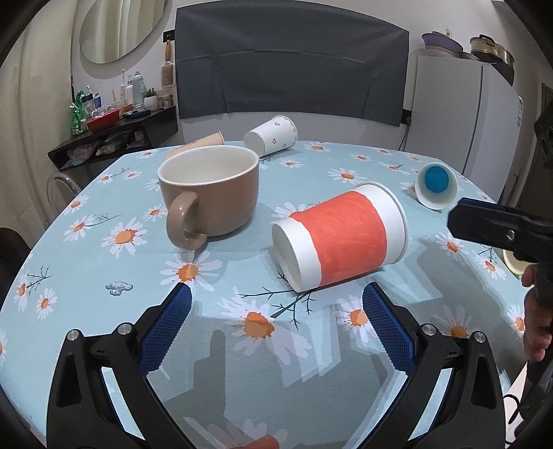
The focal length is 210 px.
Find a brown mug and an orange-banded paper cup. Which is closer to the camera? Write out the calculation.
Brown mug: pixel (211, 193), depth ≈ 15.7 cm
Orange-banded paper cup: pixel (340, 237), depth ≈ 13.2 cm
Depths: 13.2 < 15.7
Answer: orange-banded paper cup
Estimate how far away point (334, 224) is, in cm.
13.5
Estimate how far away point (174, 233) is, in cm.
14.0
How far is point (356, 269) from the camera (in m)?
0.14
